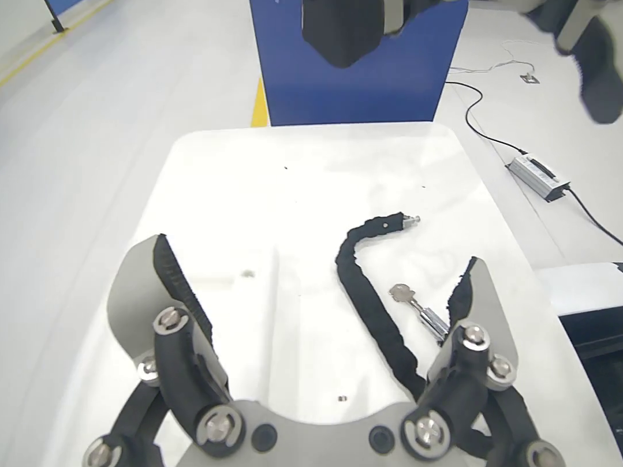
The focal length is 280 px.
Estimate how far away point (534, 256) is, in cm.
111.7
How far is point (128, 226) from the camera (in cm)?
121.0
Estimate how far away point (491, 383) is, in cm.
7.6
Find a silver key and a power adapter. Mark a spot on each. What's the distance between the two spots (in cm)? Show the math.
Silver key: pixel (400, 293), depth ≈ 36.8 cm
Power adapter: pixel (534, 172), depth ≈ 130.4 cm
Difference in the image plane ≈ 100.5 cm
Depth difference = 130.4 - 36.8 = 93.6 cm
Straight-line distance = sqrt(difference in the image plane^2 + depth difference^2) = sqrt(100.5^2 + 93.6^2) = 137.3 cm
